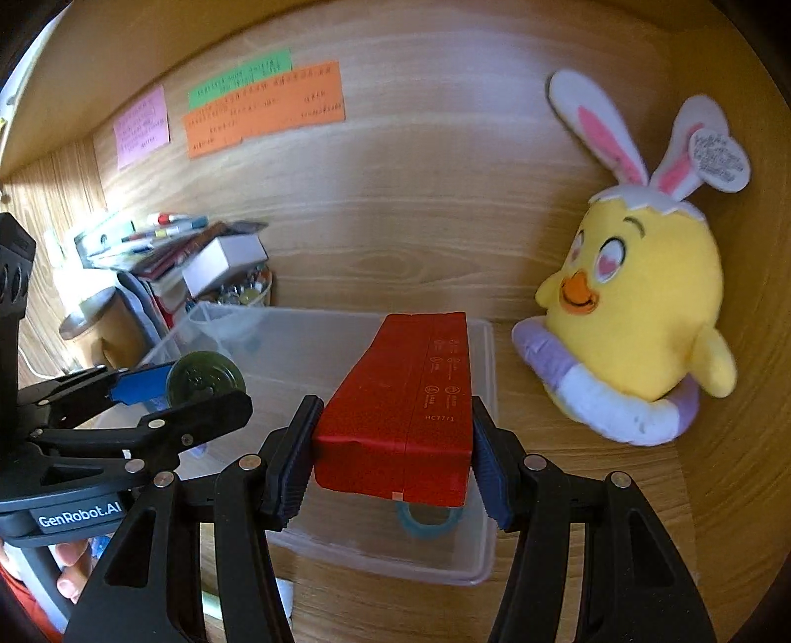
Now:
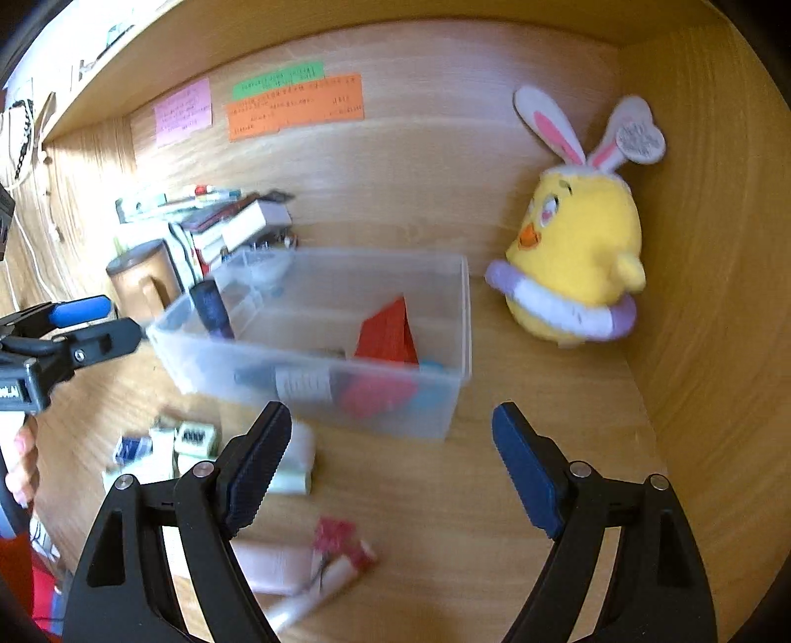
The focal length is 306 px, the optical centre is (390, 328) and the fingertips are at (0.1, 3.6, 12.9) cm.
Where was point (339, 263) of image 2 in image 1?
[319, 326]
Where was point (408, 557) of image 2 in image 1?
out of view
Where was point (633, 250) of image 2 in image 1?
[714, 319]
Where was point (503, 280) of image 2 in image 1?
[542, 361]
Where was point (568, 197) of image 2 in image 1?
[638, 242]
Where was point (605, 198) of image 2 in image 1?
[686, 245]
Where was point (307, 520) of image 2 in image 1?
out of view
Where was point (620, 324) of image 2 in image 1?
[684, 420]
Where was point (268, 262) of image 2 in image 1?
[234, 317]
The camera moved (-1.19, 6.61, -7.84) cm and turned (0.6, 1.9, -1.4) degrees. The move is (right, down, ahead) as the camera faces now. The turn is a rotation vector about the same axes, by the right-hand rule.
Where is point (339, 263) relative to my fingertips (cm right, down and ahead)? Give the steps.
Same point in image 1: (319, 326)
Lens distortion: small
Without the rotation = (319, 326) rotated by (-0.6, -1.9, 1.4) degrees = (308, 327)
Shift in y = 327 − 263 = 64 px
Pixels from centre = 327 − 328 = -1 px
Depth = (focal length × move down − pixels from centre × move ahead) ÷ shift = (306 × 6.61 − (-1) × (-7.84)) ÷ 64 = (2022.66 − 7.84) ÷ 64 = 2014.82 ÷ 64 = 31.5 cm
Right of the camera = (x − centre x) × depth ÷ focal length = (339 − 390) × 31.5 ÷ 306 = -5.2 cm
Down from the camera = (y − centre y) × depth ÷ focal length = (263 − 328) × 31.5 ÷ 306 = -6.7 cm
Offset = (right, down, depth) − fingertips = (-5.2, -6.7, 31.5) − (0.1, 3.6, 12.9) = (-5.3, -10.3, 18.6) cm
Would closing now pinch that exact spot? no
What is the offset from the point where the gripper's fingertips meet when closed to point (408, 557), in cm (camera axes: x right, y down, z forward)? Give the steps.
Same point in image 1: out of view, so can't triangulate
Depth by eye ≈ 14.2 cm
Right of the camera ≈ 1.0 cm
Down from the camera ≈ 13.4 cm
Offset = (right, down, depth) − fingertips = (1.0, 13.4, 14.2) − (0.1, 3.6, 12.9) = (0.9, 9.8, 1.3) cm
Would closing now pinch that exact spot? no
